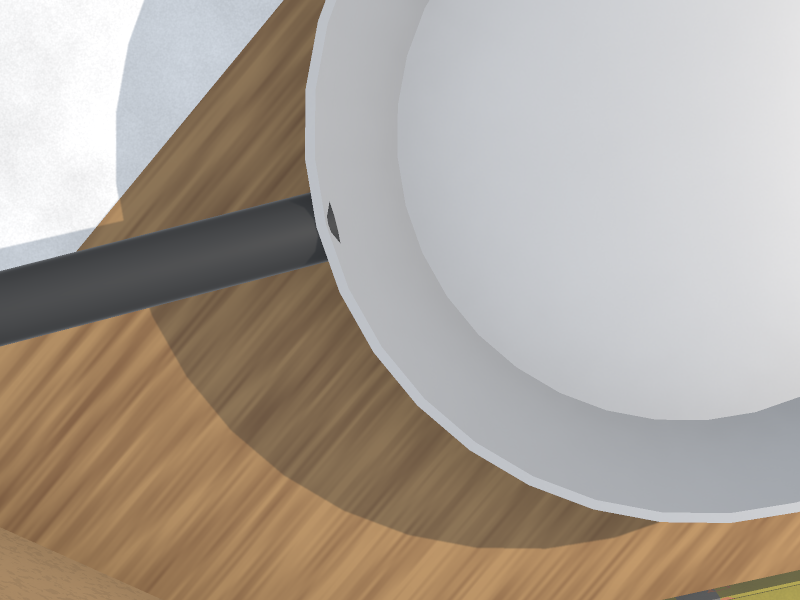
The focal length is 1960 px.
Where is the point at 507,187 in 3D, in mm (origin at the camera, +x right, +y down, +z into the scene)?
(35, -36, 631)

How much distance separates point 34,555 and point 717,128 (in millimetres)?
259

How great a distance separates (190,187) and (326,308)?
0.059 meters

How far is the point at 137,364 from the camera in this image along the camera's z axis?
0.641 meters

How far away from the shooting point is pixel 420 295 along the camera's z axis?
0.622m

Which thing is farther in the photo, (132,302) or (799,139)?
(799,139)

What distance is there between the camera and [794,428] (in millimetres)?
621

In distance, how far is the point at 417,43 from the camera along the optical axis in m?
0.630

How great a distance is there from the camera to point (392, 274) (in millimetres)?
614

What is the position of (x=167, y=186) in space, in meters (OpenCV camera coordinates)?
(-0.076, -0.037, 0.638)

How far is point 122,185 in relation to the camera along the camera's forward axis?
0.639m

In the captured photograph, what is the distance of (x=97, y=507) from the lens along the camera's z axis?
2.111 ft

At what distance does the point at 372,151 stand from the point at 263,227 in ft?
0.163

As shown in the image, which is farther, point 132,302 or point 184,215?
point 184,215

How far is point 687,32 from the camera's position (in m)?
0.628

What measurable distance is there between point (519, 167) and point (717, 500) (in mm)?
124

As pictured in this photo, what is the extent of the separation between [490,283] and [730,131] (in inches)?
3.59

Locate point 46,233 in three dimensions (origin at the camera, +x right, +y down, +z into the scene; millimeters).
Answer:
(-116, -22, 640)

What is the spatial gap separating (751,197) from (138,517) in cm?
22.5

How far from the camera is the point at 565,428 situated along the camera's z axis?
0.619m
